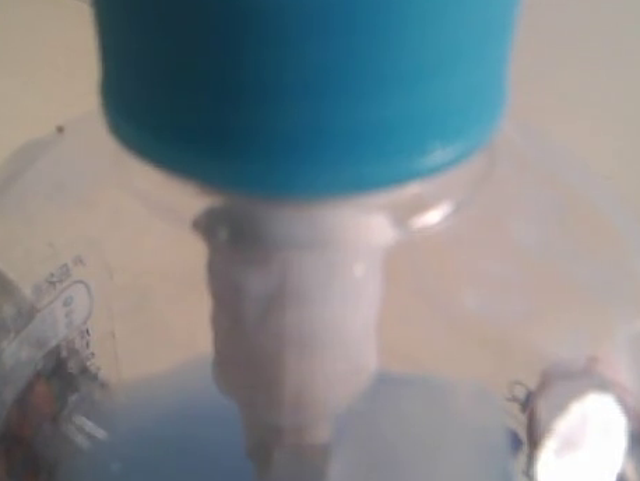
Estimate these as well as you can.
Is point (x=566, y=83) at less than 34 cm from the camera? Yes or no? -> No
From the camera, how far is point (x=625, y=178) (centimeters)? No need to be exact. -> Maybe 46 cm.
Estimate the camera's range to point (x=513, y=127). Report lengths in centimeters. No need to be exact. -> Close to 45 cm.
